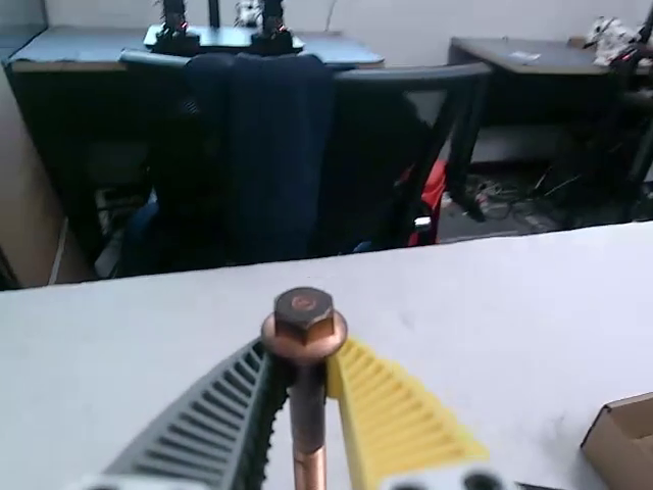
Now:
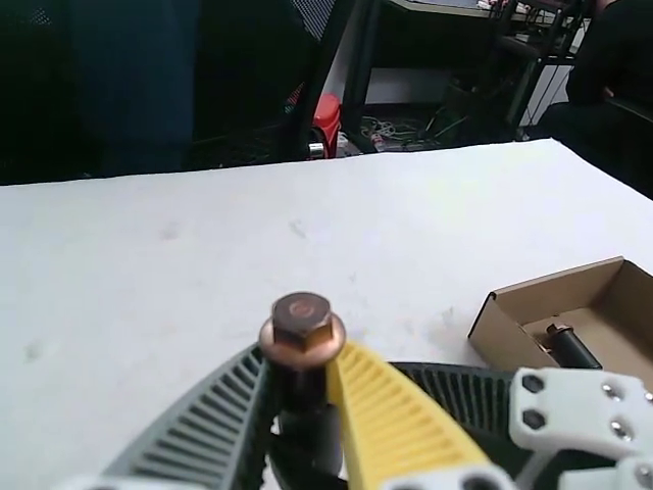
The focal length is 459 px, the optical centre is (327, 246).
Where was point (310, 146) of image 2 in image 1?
[416, 221]
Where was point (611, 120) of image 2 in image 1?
out of view
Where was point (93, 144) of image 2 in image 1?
[231, 233]
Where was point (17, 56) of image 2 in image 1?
[176, 161]
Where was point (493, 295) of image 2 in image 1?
[607, 408]
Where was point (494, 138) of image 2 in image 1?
[615, 195]
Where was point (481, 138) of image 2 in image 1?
[600, 195]
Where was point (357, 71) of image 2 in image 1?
[463, 133]
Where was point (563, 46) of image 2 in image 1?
out of view
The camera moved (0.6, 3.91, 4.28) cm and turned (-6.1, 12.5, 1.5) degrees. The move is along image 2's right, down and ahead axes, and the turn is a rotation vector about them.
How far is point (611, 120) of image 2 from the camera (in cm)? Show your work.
In image 1: out of view, so can't triangulate
Estimated depth ≈ 156.0 cm
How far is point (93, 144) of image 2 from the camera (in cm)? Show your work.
In image 1: (231, 233)
Lens distortion: small
Corrected for the turn = (231, 233) rotated by (6.1, -12.5, -1.5) degrees = (117, 185)
Parallax in y = 185 − 144 = 41 px
Pixels from centre = 185 − 246 = -61 px
Depth = (focal length × move down − pixels from centre × move ahead) ÷ parallax = (459 × 3.91 − (-61) × 4.28) ÷ 41 = (1794.69 − (-261.08)) ÷ 41 = 2055.77 ÷ 41 = 50.1 cm
